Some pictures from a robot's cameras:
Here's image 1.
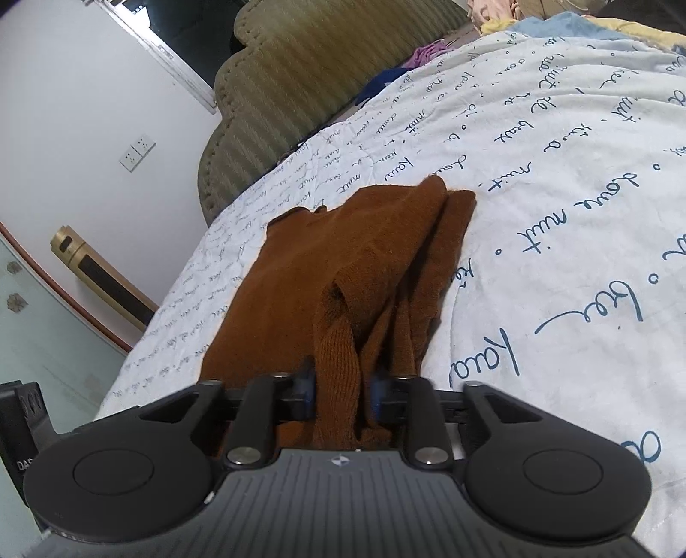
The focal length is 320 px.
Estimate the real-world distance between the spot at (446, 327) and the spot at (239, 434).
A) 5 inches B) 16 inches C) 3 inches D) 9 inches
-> A)
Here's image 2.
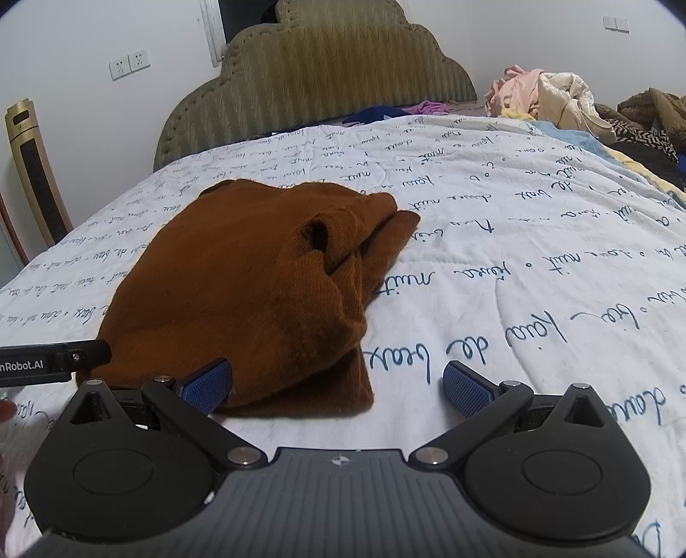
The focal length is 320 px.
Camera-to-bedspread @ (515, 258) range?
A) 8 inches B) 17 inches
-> A)
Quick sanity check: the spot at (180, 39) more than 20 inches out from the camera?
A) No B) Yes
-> B)
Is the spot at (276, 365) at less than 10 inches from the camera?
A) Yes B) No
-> A)
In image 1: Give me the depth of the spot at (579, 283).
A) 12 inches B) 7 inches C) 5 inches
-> C)
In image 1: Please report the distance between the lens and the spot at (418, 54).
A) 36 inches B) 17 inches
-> A)
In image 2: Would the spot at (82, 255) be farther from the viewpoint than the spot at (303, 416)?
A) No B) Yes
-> B)
